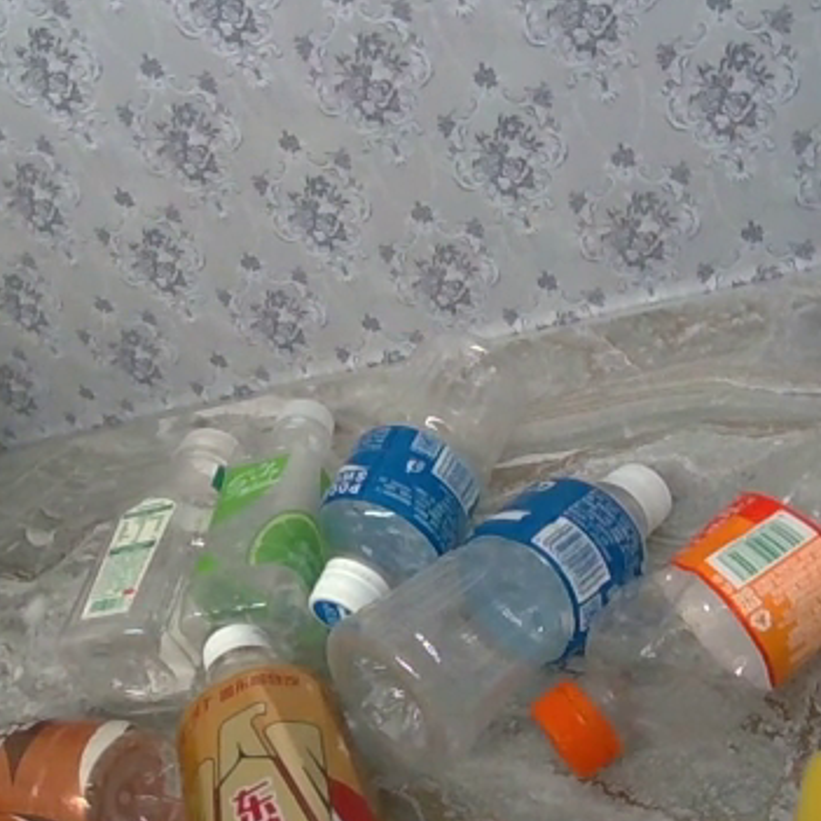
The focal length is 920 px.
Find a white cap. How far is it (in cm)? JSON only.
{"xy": [347, 585], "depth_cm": 38.5}
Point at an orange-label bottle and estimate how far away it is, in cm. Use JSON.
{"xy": [768, 557], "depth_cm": 29.9}
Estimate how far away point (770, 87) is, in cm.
45.6
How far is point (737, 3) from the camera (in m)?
0.43
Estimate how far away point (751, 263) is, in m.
0.52
